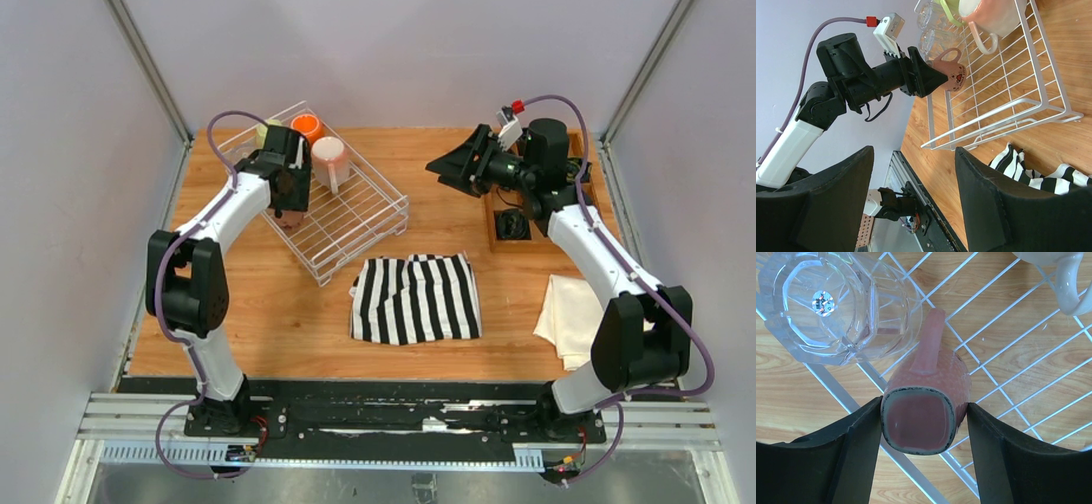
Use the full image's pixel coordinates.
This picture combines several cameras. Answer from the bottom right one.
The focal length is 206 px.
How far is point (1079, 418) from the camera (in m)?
0.23
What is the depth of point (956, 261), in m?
0.21
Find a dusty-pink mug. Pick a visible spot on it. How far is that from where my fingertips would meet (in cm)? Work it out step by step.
Where the fingertips would meet: at (926, 405), depth ≈ 14.9 cm
Dusty-pink mug: at (924, 409), depth ≈ 11.3 cm
Forward = object depth - fingertip depth = 11.3 - 14.9 = -3.6 cm
Right of the fingertips ≈ -0.1 cm
Down from the fingertips ≈ -0.2 cm
Total distance = sqrt(forward^2 + right^2 + down^2) = sqrt((-3.6)^2 + (-0.1)^2 + (-0.2)^2) = 3.6 cm
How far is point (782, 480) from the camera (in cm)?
5.1
